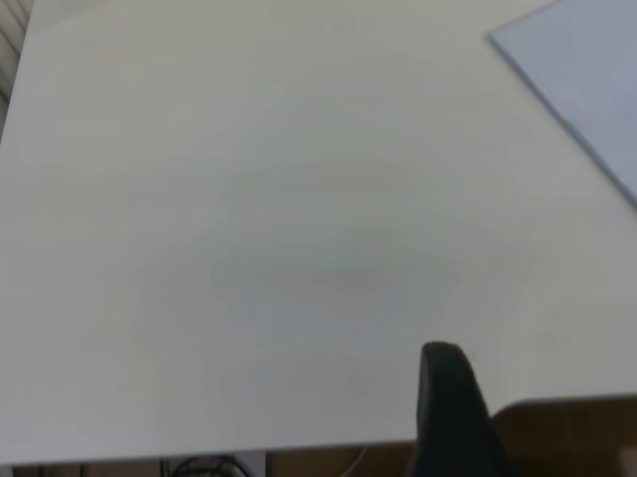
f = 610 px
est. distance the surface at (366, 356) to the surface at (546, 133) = 26.6 cm
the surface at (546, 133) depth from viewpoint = 55.9 cm
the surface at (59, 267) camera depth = 52.6 cm
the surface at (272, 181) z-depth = 55.3 cm
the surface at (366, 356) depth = 48.0 cm
